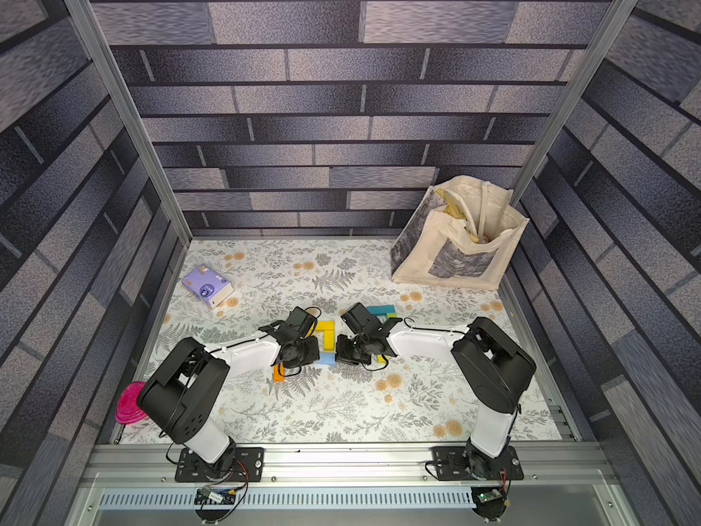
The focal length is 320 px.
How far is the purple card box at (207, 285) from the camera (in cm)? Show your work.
Real span ≈ 10.0 cm
Endpoints: (196, 296), (218, 274)
Span in pixels = √((218 − 196)² + (296 − 274)²) = 31 px
Distance = focal length × real span ÷ span in pixels = 320 × 10.0 ÷ 31 = 103.2 cm
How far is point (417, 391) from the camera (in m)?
0.868
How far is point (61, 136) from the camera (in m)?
0.668
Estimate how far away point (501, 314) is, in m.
1.027
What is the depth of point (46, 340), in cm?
63.6
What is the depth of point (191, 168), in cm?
103.8
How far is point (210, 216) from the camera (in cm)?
120.3
